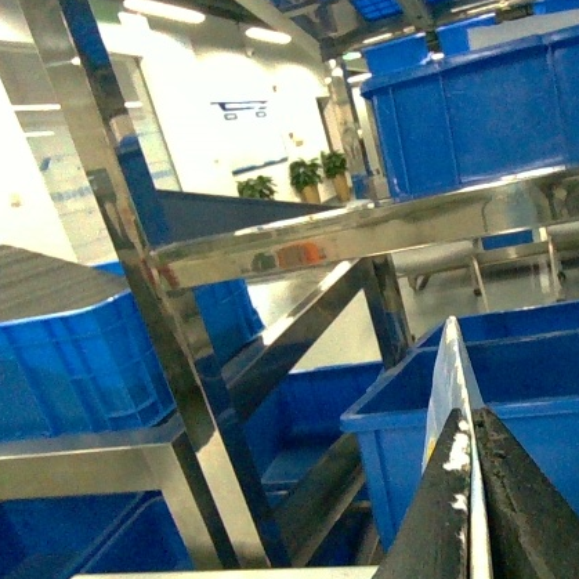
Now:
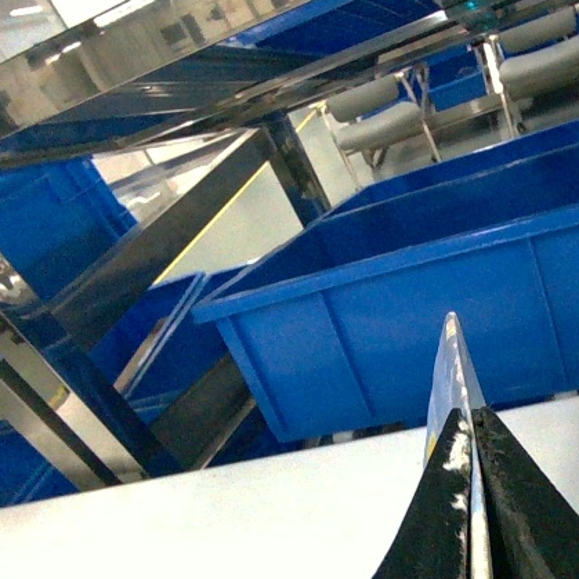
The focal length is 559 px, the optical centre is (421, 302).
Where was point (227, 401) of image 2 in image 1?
[319, 503]
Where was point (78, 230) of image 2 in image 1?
[224, 327]
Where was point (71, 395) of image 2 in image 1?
[230, 479]
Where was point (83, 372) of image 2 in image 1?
[242, 459]
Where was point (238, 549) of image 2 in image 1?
out of view
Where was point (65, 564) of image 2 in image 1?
out of view
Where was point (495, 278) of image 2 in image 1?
out of view
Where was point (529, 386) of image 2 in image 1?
out of view
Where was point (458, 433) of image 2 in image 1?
on the gripper
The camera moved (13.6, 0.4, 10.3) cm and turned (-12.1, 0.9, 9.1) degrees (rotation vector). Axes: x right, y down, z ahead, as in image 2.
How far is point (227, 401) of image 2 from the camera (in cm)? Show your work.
In image 1: (319, 503)
Lens distortion: small
With the camera's turn undone = (319, 503) rotated by (12.1, -0.9, -9.1) degrees = (338, 391)
Shift in x = 338 - 227 = 111 px
Pixels from centre = 338 - 421 = -83 px
Depth = (focal length * move right - pixels from centre * move ahead) / shift = (559 * 13.6 - (-83) * 10.3) / 111 = (7602.4 - (-854.9)) / 111 = 8457.3 / 111 = 76.2 cm
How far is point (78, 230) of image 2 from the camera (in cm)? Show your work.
In image 1: (224, 327)
Lens distortion: small
With the camera's turn undone = (224, 327) rotated by (12.1, -0.9, -9.1) degrees = (210, 241)
Shift in x = 210 - 78 = 132 px
Pixels from centre = 210 - 421 = -211 px
Depth = (focal length * move right - pixels from centre * move ahead) / shift = (559 * 13.6 - (-211) * 10.3) / 132 = (7602.4 - (-2173.3)) / 132 = 9775.7 / 132 = 74.1 cm
